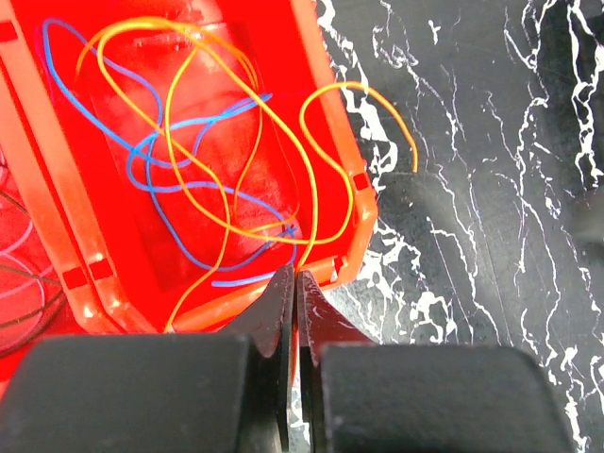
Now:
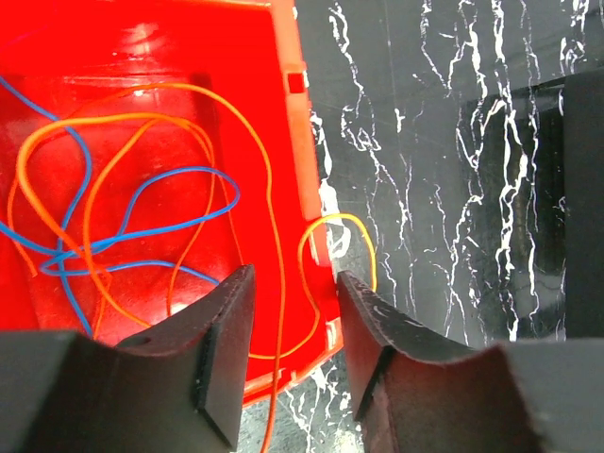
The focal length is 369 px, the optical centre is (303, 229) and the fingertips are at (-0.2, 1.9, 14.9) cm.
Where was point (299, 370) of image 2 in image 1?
[346, 254]
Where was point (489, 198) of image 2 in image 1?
[557, 99]
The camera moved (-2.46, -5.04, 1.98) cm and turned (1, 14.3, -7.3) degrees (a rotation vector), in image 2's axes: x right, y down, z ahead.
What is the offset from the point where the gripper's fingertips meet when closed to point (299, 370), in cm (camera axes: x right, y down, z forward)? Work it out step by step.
In image 1: (346, 254)
Lens distortion: small
Corrected for the turn = (346, 254) rotated by (-1, -14.3, 7.3) degrees = (250, 260)
Disparity in y = 260 - 370 = -110 px
Pixels from centre = 260 - 229 = 31 px
Depth = (focal length · move down - pixels from centre · move ahead) / disparity = (369 · (-5.04) - 31 · 1.98) / (-110) = (-1859.76 - 61.38) / (-110) = -1921.14 / (-110) = 17.5 cm
Right of the camera = (x - centre x) · depth / focal length = (299 - 303) · 17.5 / 369 = -0.2 cm
Down from the camera = (y - centre y) · depth / focal length = (370 - 229) · 17.5 / 369 = 6.7 cm
Offset = (right, down, depth) - fingertips = (-0.2, 6.7, 17.5) - (-0.2, 1.9, 14.9) = (0.0, 4.8, 2.6) cm
If I closed now, would that point be between the fingertips? no
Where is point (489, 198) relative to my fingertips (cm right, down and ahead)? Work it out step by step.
In image 1: (557, 99)
Lens distortion: small
Corrected for the turn = (557, 99) rotated by (-1, -14.3, 7.3) degrees = (450, 146)
Disparity in y = 146 - 198 = -52 px
Pixels from centre = 146 - 229 = -83 px
Depth = (focal length · move down - pixels from centre · move ahead) / disparity = (369 · (-5.04) - (-83) · 1.98) / (-52) = (-1859.76 - (-164.34)) / (-52) = -1695.42 / (-52) = 32.6 cm
Right of the camera = (x - centre x) · depth / focal length = (489 - 303) · 32.6 / 369 = 16.4 cm
Down from the camera = (y - centre y) · depth / focal length = (198 - 229) · 32.6 / 369 = -2.7 cm
Offset = (right, down, depth) - fingertips = (16.4, -2.7, 32.6) - (-0.2, 1.9, 14.9) = (16.6, -4.6, 17.7) cm
If I closed now, would that point be between the fingertips? no
